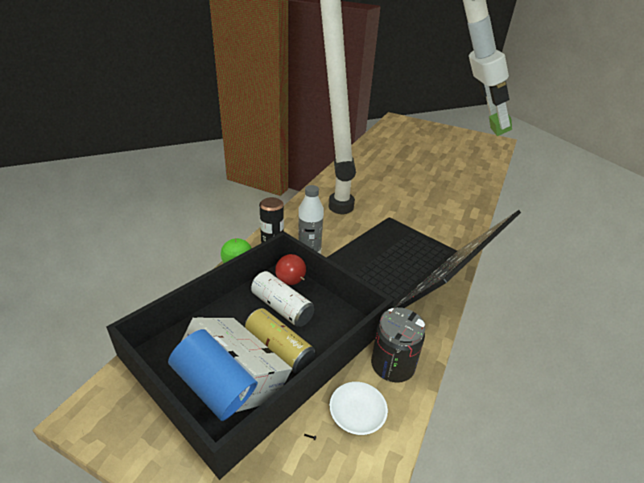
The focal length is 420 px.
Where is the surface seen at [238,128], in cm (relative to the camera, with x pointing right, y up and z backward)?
(-48.3, 65.6, -245.0)

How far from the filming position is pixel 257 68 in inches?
86.26

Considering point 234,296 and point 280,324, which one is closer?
point 280,324

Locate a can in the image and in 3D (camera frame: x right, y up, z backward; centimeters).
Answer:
(282,299), at (-7.4, -11.0, -80.5)

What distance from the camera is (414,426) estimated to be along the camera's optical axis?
666mm

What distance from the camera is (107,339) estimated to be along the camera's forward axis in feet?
5.42

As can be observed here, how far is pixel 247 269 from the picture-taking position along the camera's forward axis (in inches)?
35.12

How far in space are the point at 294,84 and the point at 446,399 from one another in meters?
1.70

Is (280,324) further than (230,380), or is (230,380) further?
(280,324)

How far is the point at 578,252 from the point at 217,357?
2.28 metres

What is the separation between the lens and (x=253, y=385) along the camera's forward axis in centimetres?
59.7

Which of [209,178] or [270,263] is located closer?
[270,263]

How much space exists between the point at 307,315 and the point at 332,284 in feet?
0.34

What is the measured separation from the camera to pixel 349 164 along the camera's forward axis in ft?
3.48

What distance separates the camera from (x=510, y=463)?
1.34 meters

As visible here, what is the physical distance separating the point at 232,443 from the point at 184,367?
0.393ft

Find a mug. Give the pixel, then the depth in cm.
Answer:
[212,373], 55.8 cm

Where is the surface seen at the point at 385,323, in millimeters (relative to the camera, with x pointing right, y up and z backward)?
(104, -133, -688)

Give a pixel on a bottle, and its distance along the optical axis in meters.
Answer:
(311, 219), 0.922 meters

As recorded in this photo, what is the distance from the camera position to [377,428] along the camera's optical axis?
2.090 feet

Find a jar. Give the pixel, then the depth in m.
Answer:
(398,344), 0.672 m
